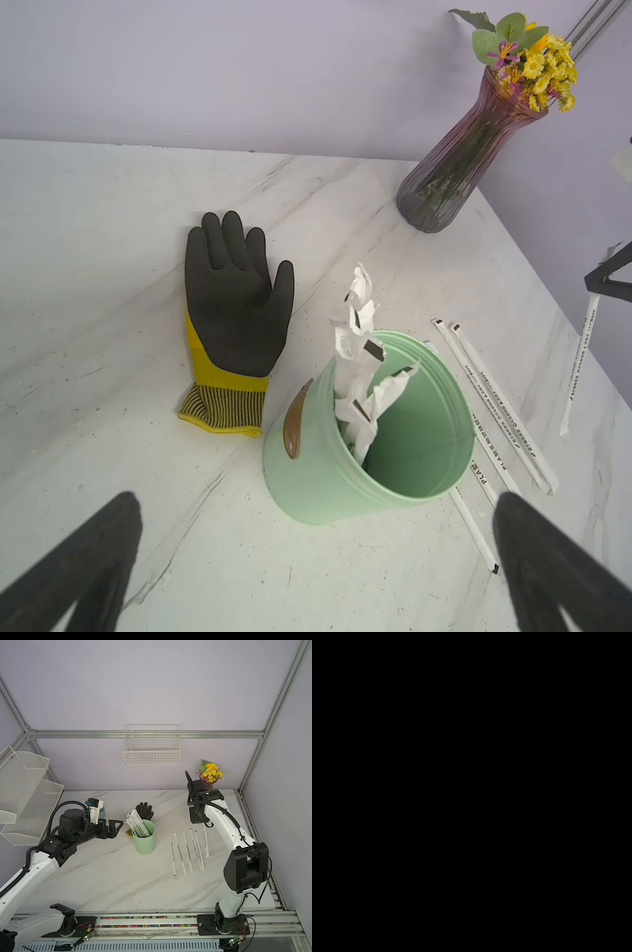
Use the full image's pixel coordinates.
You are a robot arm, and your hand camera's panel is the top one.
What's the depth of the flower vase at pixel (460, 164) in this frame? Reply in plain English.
It's 50.9cm away.
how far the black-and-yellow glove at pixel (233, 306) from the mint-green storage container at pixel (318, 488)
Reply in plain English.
The distance is about 19.6cm.
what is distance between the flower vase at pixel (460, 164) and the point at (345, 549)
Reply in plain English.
Roughly 48.0cm.
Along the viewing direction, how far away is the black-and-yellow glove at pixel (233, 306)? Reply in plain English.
Maybe 37.1cm.
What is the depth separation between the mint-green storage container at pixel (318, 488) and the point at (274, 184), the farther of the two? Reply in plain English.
26.7cm more distance.
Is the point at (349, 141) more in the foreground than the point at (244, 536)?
no
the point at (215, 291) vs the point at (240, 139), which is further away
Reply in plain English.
The more distant is the point at (240, 139).
